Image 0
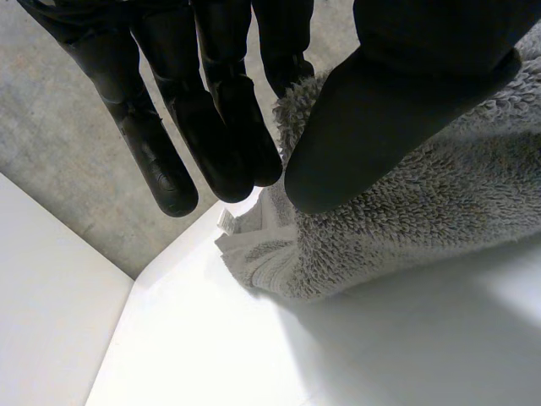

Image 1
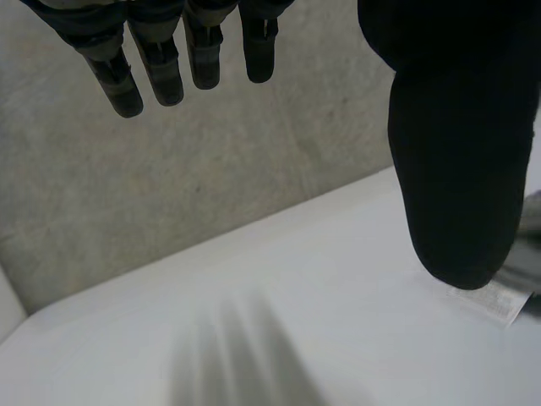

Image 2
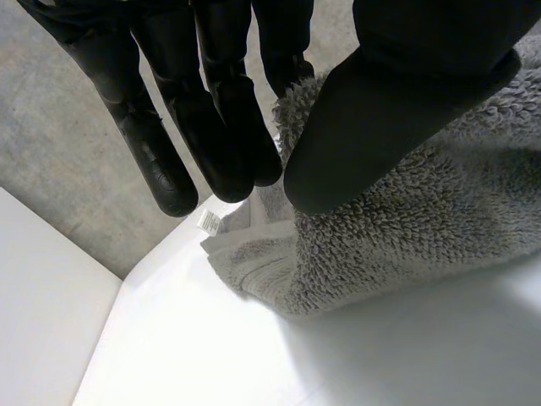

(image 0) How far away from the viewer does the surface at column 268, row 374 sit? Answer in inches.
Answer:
The surface at column 268, row 374 sits 8.4 inches from the camera.
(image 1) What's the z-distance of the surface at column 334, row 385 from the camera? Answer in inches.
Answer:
The estimated depth of the surface at column 334, row 385 from the camera is 9.1 inches.
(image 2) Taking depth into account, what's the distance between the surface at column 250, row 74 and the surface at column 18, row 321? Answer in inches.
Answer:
The surface at column 18, row 321 lies at a distance from the surface at column 250, row 74 of about 21.0 inches.
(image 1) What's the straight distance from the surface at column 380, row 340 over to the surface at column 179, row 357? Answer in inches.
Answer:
The surface at column 179, row 357 lies at a distance from the surface at column 380, row 340 of about 7.2 inches.
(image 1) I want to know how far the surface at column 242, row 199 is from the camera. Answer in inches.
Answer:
The camera sees the surface at column 242, row 199 at a depth of 26.0 inches.
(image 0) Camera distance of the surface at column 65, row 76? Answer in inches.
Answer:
The estimated depth of the surface at column 65, row 76 from the camera is 22.9 inches.
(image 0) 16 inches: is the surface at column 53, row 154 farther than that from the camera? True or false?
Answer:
True.
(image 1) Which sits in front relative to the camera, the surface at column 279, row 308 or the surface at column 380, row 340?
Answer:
From the camera's viewpoint, the closer of the surface at column 279, row 308 and the surface at column 380, row 340 is the surface at column 380, row 340.
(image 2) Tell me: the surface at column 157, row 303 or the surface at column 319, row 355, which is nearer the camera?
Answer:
In the comparison between the surface at column 157, row 303 and the surface at column 319, row 355, the closer to the camera is the surface at column 319, row 355.
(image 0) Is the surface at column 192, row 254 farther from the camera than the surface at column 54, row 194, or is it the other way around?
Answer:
Ranking the surface at column 192, row 254 and the surface at column 54, row 194 by depth, the farther comes out as the surface at column 54, row 194.
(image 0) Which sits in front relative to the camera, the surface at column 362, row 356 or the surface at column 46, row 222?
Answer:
Looking at the surface at column 362, row 356 and the surface at column 46, row 222, the camera sits closer to the surface at column 362, row 356.
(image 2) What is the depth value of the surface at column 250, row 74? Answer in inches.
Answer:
The distance from the camera to the surface at column 250, row 74 is 24.9 inches.
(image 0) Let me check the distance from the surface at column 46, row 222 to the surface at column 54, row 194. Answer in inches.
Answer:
The actual distance between the surface at column 46, row 222 and the surface at column 54, row 194 is close to 2.4 inches.
